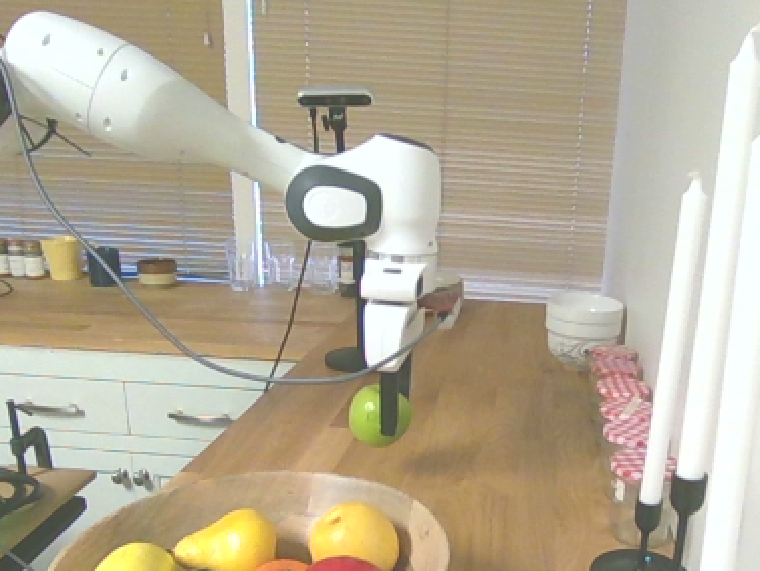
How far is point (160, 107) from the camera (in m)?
0.829
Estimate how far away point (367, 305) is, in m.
0.875
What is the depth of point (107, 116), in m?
0.818
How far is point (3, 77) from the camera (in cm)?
79.6
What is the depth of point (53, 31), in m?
0.794
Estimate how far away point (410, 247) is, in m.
0.898
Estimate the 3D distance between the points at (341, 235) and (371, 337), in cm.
12.1
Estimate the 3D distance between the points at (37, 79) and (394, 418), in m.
0.521
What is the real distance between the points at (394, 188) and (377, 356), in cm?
18.8
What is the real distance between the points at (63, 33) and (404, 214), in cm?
38.6
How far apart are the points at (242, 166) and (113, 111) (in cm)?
16.9
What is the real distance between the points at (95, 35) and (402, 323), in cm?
43.1
